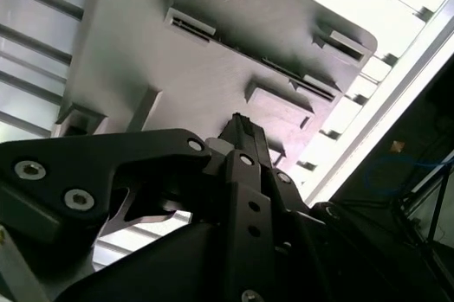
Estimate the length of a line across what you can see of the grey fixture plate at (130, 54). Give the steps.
Physical span ≈ 22.1 cm
Opposite edges: (82, 24), (350, 82)
Apparent span = √((350 − 82)² + (82 − 24)²) = 274 px
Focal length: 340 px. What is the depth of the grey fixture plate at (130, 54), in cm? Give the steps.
Distance from the camera = focal length × physical span / apparent span = 340 × 22.1 / 274 = 27.4 cm
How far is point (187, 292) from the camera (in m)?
0.070
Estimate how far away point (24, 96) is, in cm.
30.2
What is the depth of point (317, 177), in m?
0.346
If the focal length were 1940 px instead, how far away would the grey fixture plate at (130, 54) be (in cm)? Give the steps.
Distance from the camera = focal length × physical span / apparent span = 1940 × 22.1 / 274 = 156.5 cm
